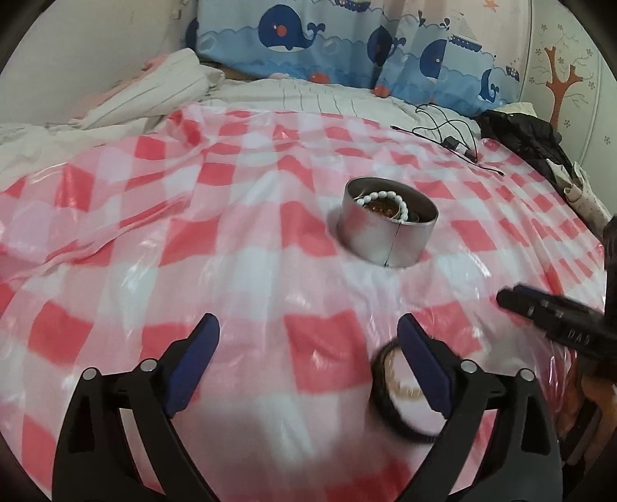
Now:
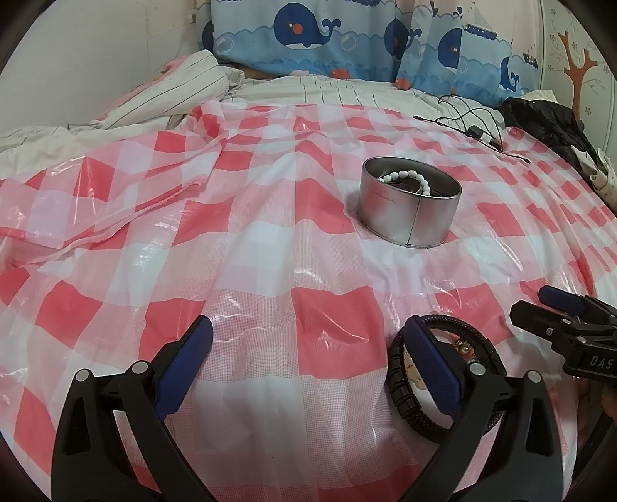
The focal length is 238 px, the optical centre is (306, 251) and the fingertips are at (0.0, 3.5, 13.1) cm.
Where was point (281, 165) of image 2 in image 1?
[265, 184]
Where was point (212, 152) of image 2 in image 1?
[195, 165]
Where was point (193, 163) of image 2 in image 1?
[176, 177]
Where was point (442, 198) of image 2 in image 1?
[420, 224]
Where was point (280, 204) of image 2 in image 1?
[266, 227]
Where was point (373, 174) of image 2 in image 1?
[354, 194]
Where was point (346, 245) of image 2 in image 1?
[329, 269]
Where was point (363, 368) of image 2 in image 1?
[351, 384]
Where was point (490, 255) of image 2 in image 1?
[462, 272]
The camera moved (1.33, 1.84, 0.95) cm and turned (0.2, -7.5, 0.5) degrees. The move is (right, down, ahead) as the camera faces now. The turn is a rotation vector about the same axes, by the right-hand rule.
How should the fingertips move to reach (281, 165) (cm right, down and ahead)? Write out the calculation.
Same point in image 1: (265, 184)
Lens distortion: too large to triangulate
Depth ≈ 22.7 cm
Right of the camera ≈ -2.6 cm
Down from the camera ≈ -8.6 cm
From the fingertips = (right, down, depth) - fingertips = (-2.6, -8.6, 22.7) - (0.0, 3.5, 13.1) = (-2.6, -12.1, 9.6) cm
Between the fingers? no
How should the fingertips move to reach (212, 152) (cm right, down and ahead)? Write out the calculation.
Same point in image 1: (195, 165)
Lens distortion: too large to triangulate
Depth ≈ 25.7 cm
Right of the camera ≈ -11.5 cm
Down from the camera ≈ -12.1 cm
From the fingertips = (right, down, depth) - fingertips = (-11.5, -12.1, 25.7) - (0.0, 3.5, 13.1) = (-11.5, -15.6, 12.6) cm
Between the fingers? no
